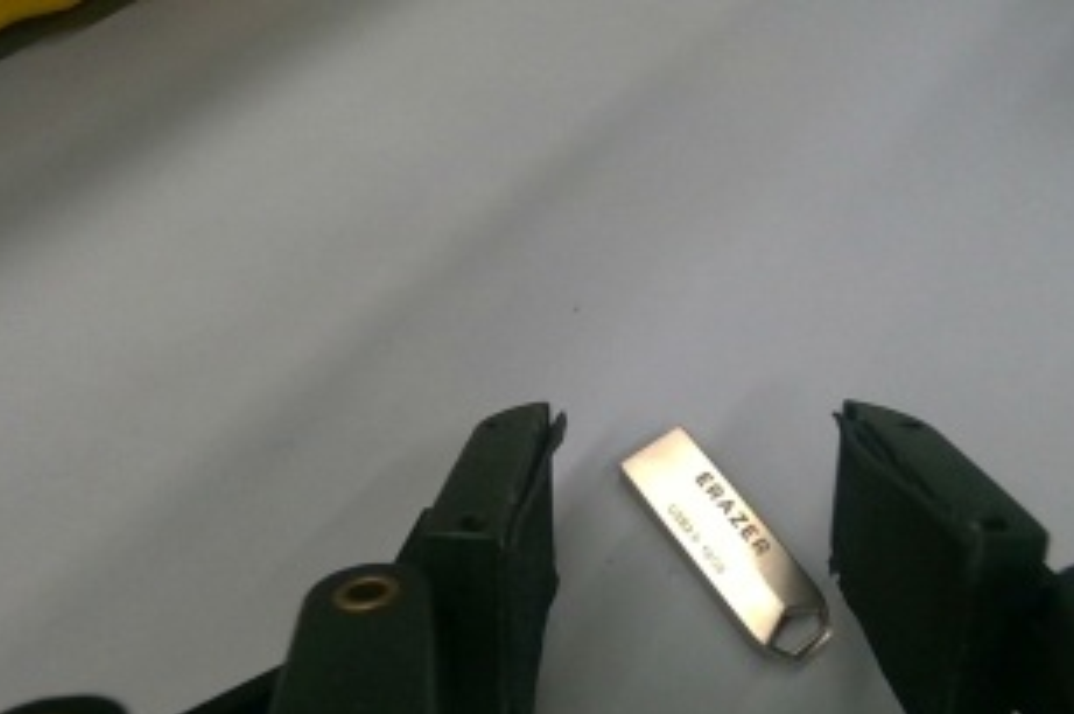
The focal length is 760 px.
Find the true width of the small silver metal USB stick near x=725, y=537. A rough figure will do.
Answer: 1 centimetre
How far is the small silver metal USB stick near x=725, y=537 from me, looking through this camera?
(A) 11 centimetres
(B) 6 centimetres
Answer: (A)
